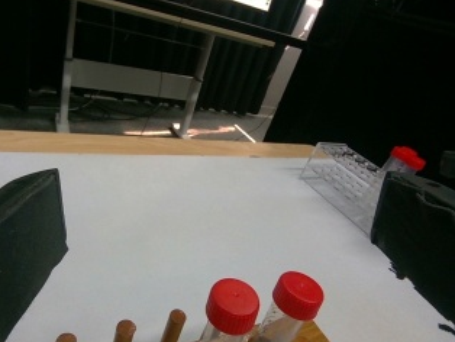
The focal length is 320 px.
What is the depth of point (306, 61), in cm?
152.7
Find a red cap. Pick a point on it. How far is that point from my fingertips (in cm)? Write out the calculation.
Where the fingertips would meet: at (215, 191), depth ≈ 11.4 cm
Red cap: at (232, 306), depth ≈ 12.3 cm
Forward = object depth - fingertip depth = 12.3 - 11.4 = 0.9 cm
Right of the fingertips ≈ 0.8 cm
Down from the fingertips ≈ 4.6 cm
Straight-line distance = √(forward² + right² + down²) = √(0.9² + 0.8² + 4.6²) = 4.8 cm
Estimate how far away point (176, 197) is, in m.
0.41
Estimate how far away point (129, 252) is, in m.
0.31
